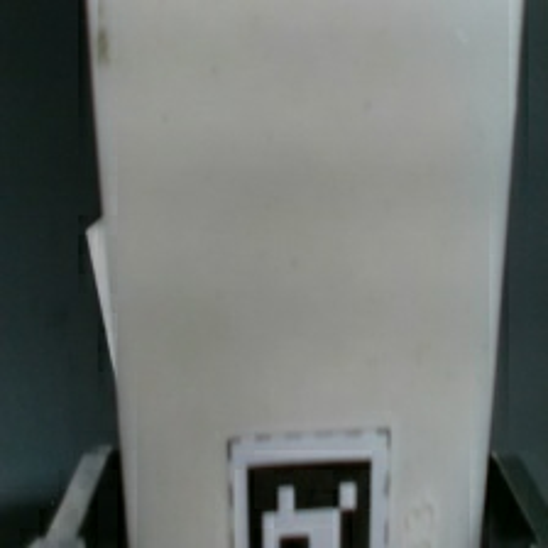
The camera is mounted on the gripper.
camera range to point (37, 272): 26.4 cm.
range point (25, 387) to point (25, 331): 2.3 cm.
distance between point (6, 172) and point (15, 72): 3.8 cm.
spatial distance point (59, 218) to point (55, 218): 0.3 cm.
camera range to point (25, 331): 26.8 cm.
